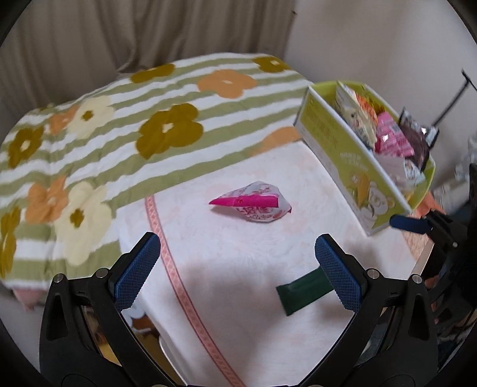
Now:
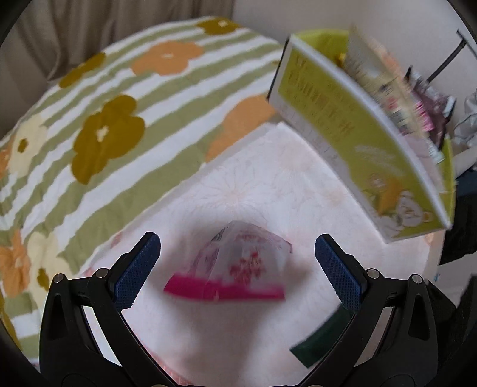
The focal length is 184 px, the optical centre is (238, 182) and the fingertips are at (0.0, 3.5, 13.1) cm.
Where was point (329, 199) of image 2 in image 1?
[323, 189]
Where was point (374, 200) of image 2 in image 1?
[354, 194]
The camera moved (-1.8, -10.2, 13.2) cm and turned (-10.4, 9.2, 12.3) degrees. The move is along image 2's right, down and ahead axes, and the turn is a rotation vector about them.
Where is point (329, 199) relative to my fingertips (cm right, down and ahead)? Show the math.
Same point in image 1: (323, 189)
Lens distortion: small
Corrected for the turn = (323, 189) rotated by (10.4, -9.2, -12.3) degrees = (287, 142)
Parallax in y = 142 - 199 = -57 px
Pixels from centre = 142 - 182 = -40 px
Depth = (focal length * move down - pixels from centre * move ahead) / parallax = (184 * (-10.2) - (-40) * 13.2) / (-57) = (-1876.8 - (-528)) / (-57) = -1348.8 / (-57) = 23.7 cm
Right of the camera: about 12.9 cm
Down from the camera: about 2.3 cm
Offset = (right, down, depth) - fingertips = (12.9, 2.3, 23.7) - (0.0, 3.5, 13.1) = (12.9, -1.2, 10.6) cm
Between the fingers? no
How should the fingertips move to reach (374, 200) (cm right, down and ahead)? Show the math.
Same point in image 1: (354, 194)
Lens distortion: too large to triangulate
Estimated depth: about 20.0 cm
Right of the camera: about 18.5 cm
Down from the camera: about 2.4 cm
Offset = (right, down, depth) - fingertips = (18.5, 2.4, 20.0) - (0.0, 3.5, 13.1) = (18.5, -1.1, 6.9) cm
Between the fingers? no
